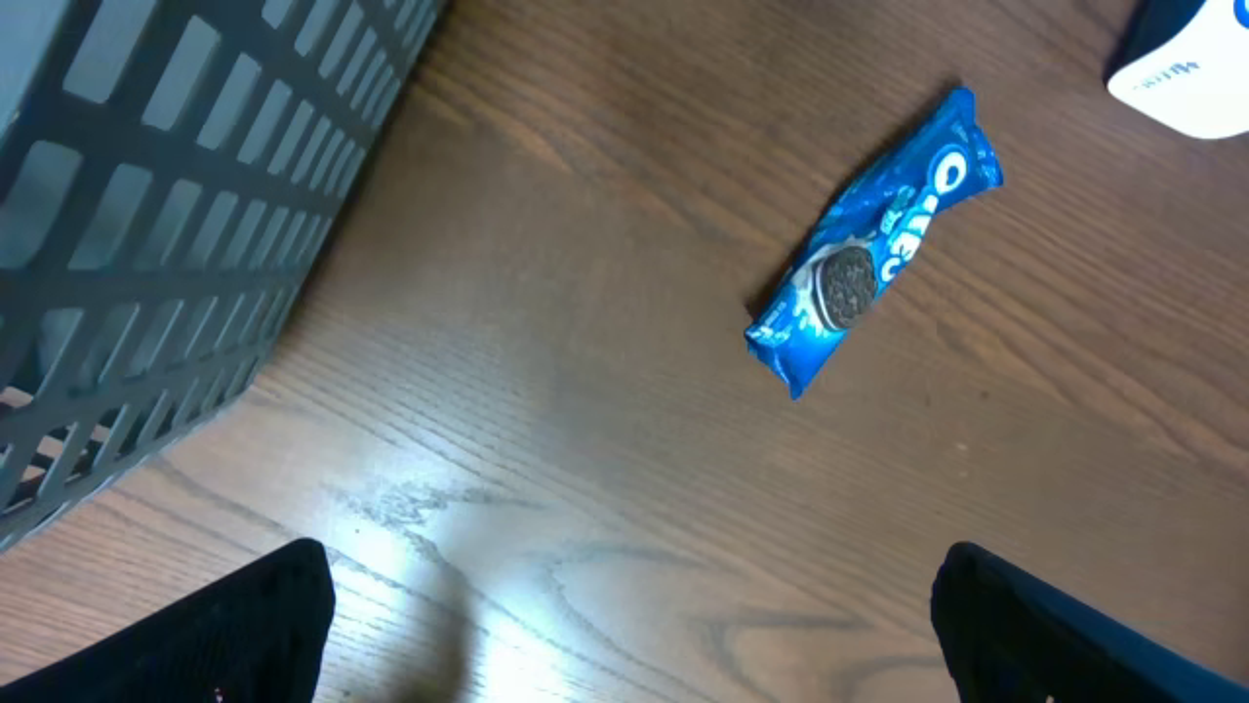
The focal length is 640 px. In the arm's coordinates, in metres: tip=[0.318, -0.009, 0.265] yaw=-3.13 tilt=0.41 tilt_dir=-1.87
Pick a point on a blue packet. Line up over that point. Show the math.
Blue packet: pixel (939, 168)
Spot straight below the gripper: (562, 380)
Gap right in the image ~ 0.199 m
Gap up in the image ~ 0.120 m
Image right, in the arm's axes = (cos(yaw), sin(yaw)) = (cos(-3.13), sin(-3.13)) = (-1.000, -0.012)
Image up, in the arm's axes = (-sin(yaw), cos(yaw)) = (0.012, -1.000)
Move = gap right * image right + gap up * image up = 0.199 * (-1.000, -0.012) + 0.120 * (0.012, -1.000) = (-0.198, -0.122) m
Goal = tip + move = (0.318, -0.009) + (-0.198, -0.122) = (0.120, -0.131) m
Length of the move = sqrt((-0.198)**2 + (-0.122)**2) = 0.233 m
Already lined up (within 0.02 m)? 0.233 >= 0.02, so no
